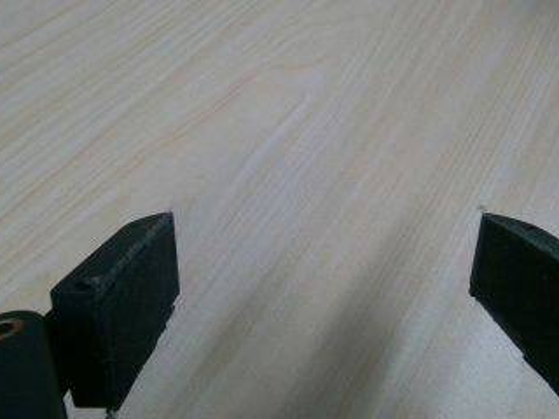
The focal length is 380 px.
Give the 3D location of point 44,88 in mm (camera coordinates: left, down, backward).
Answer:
(108, -56, -177)

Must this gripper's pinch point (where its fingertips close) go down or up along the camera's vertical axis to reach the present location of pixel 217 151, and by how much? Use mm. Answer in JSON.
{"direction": "up", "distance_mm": 32}

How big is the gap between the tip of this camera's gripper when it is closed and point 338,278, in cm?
2.9

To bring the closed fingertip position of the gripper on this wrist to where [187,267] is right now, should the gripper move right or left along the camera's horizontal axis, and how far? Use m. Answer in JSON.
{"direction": "left", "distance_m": 0.046}

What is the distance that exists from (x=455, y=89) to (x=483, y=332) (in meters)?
0.112

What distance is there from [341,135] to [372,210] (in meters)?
0.038

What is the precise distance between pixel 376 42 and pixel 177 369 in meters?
0.174

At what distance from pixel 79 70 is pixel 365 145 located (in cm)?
13.9

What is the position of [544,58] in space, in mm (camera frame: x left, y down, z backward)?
(-135, -77, -188)

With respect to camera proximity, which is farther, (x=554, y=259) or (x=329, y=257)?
(x=329, y=257)

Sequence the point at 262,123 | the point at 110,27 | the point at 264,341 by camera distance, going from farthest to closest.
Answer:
the point at 110,27
the point at 262,123
the point at 264,341

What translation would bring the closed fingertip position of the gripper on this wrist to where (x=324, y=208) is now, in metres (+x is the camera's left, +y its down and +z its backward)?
(-0.004, -0.008, -0.035)

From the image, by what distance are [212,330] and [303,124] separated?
0.306ft

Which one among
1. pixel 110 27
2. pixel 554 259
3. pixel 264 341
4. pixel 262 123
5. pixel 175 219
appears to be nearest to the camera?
pixel 554 259

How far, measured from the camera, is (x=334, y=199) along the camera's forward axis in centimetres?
15.0

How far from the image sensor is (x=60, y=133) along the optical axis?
0.540 feet

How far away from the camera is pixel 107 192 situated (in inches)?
5.95

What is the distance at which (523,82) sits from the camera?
0.180 meters

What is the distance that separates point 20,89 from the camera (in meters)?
0.177

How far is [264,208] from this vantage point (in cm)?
14.8

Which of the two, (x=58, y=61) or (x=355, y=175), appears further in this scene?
(x=58, y=61)

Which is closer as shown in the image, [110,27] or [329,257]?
[329,257]

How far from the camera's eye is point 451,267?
0.137m

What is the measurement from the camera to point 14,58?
0.612ft

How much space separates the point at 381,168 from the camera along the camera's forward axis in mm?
157

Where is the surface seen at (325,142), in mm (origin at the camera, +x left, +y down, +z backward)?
(-20, -29, -163)
